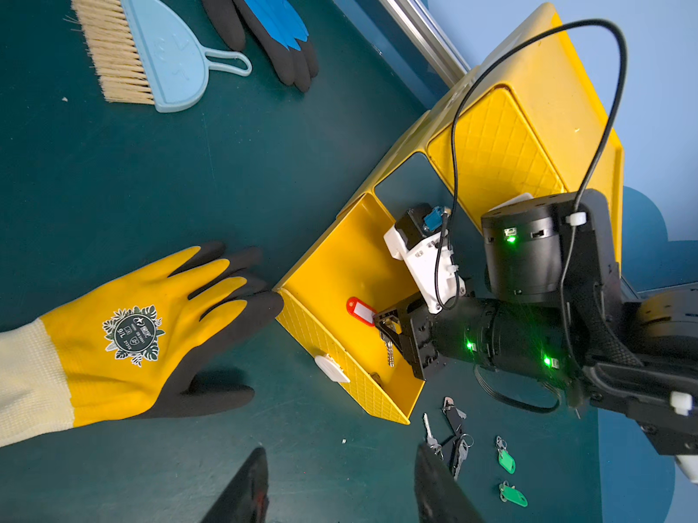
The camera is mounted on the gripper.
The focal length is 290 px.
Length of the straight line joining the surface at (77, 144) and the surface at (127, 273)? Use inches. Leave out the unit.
4.3
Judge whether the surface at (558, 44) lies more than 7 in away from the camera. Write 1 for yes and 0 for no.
1
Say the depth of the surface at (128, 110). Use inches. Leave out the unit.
10.7
